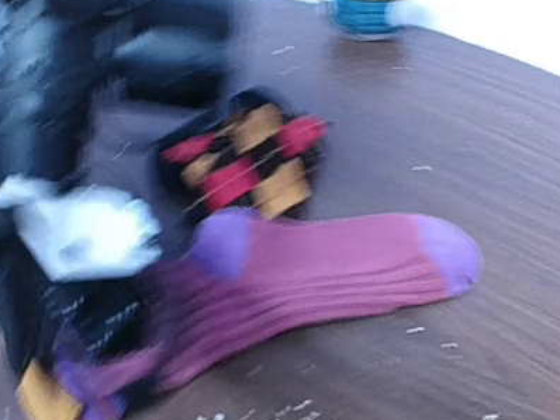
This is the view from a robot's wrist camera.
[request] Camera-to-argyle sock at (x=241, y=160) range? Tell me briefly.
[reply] Estimated at 35.6cm.
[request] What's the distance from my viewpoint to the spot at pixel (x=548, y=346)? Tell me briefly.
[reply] The spot at pixel (x=548, y=346) sits about 24.2cm away.
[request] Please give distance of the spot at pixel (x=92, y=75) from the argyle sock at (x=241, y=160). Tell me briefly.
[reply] About 16.0cm.
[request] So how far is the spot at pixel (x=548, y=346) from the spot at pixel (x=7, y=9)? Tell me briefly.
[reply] The distance is about 33.5cm.
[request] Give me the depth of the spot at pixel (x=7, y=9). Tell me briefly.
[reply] Estimated at 18.1cm.
